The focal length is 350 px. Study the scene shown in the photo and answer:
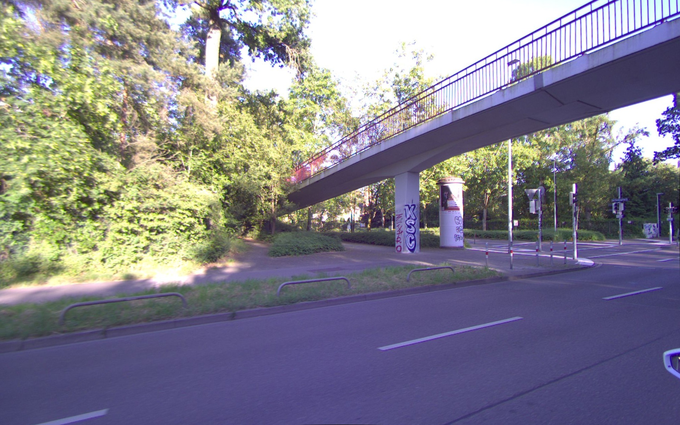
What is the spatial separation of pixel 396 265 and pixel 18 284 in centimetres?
985

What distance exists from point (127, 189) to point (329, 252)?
8.42m

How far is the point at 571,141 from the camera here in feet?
135

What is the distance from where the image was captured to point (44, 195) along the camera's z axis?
10123 millimetres

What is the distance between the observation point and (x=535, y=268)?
1173cm

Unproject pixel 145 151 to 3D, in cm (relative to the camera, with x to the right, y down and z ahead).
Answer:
(-691, -216, 1222)

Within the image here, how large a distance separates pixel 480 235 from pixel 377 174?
21.4 metres

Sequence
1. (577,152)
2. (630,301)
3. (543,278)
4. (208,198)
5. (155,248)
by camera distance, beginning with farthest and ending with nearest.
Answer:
(577,152) → (208,198) → (155,248) → (543,278) → (630,301)

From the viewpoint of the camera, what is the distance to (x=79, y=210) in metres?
10.3

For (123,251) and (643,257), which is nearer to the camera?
(123,251)

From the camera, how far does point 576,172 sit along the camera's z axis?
36.1m

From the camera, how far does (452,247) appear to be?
19519 mm

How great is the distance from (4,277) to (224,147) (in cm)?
844

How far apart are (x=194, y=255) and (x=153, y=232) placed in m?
1.54

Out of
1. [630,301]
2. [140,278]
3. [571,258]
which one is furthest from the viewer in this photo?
[571,258]

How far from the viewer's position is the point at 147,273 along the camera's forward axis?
10130mm

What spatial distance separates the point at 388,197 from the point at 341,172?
11.8m

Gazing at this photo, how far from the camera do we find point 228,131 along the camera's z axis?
703 inches

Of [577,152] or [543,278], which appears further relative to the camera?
[577,152]

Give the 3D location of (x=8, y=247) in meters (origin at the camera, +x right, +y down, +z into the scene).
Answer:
(-9.57, 0.90, 9.98)

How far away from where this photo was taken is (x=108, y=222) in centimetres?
1067

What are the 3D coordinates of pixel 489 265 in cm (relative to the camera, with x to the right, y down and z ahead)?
(496, 165, 1180)

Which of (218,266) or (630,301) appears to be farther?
(218,266)
